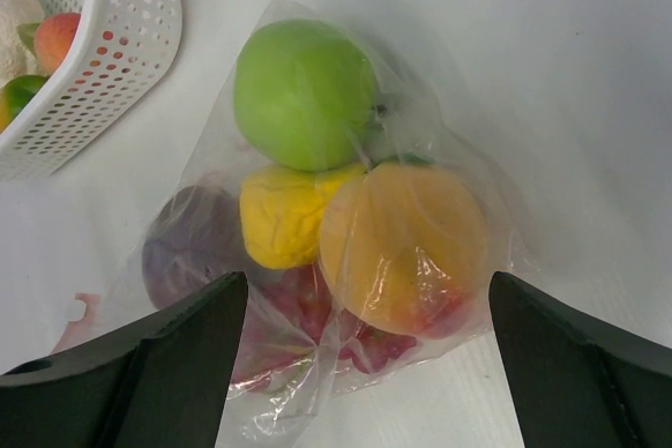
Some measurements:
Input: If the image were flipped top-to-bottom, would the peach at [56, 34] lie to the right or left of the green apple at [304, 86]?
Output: left
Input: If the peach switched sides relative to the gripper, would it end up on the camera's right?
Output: yes
